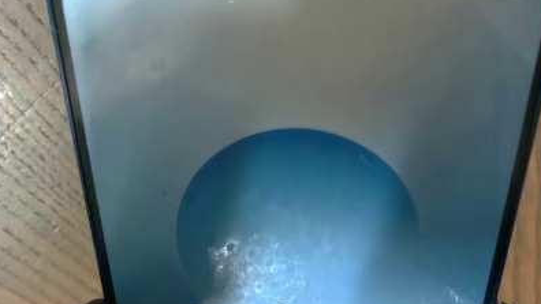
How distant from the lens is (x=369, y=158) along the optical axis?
7.3 cm

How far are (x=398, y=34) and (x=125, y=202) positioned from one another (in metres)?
0.055

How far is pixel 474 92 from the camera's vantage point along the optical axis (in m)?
0.068

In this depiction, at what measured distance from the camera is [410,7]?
6.5 cm

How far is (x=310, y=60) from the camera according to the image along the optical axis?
2.72 inches

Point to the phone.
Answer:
[299,172]

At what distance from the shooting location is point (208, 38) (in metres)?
0.070

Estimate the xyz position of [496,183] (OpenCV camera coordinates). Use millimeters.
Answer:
(39, 5, 73)

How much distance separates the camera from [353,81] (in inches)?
2.74

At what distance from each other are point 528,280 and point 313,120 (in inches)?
9.08

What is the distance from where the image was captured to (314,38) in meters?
0.068

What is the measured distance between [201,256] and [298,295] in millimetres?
20

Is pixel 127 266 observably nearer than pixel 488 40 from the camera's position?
No

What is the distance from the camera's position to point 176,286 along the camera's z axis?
0.282 ft

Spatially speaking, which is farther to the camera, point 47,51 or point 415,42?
point 47,51

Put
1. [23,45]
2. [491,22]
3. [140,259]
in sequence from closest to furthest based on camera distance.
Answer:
[491,22], [140,259], [23,45]

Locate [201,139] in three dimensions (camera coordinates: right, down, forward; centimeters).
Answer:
(-1.1, -0.2, 7.6)

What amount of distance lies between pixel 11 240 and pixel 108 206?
102mm
